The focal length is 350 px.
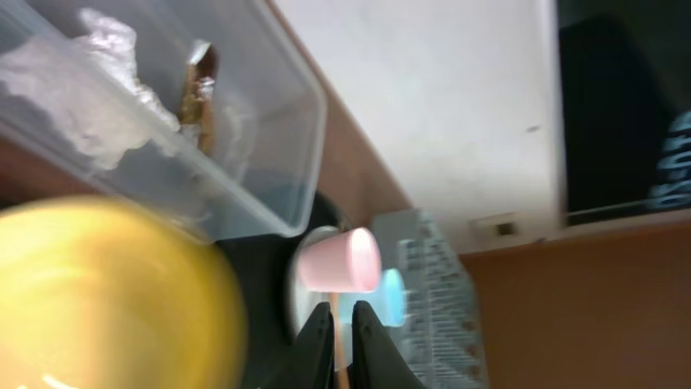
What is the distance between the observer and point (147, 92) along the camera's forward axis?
252 millimetres

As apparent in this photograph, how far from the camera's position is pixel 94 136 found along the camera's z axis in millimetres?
229

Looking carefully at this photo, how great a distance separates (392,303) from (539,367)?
0.72m

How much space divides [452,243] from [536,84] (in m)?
0.66

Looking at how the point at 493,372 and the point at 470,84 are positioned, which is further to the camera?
the point at 493,372

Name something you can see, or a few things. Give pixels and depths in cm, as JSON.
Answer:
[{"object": "blurred bowl", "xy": [108, 292], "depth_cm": 23.1}]

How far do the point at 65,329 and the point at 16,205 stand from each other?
0.08 metres

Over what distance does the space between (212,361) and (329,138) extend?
412 mm

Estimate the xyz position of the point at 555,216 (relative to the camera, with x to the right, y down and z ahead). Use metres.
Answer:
(0.609, 0.062, 1.015)

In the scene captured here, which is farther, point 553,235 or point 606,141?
point 553,235

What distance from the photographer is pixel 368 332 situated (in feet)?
0.24

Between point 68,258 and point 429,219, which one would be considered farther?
point 429,219

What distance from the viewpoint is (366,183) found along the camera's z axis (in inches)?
28.55

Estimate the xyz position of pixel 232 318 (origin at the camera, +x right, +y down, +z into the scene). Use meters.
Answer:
(-0.109, 0.117, 0.335)

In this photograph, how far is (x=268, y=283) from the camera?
0.39 metres

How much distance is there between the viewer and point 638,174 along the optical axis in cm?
84.8

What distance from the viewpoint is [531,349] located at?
0.99 metres

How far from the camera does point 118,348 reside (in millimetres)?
229
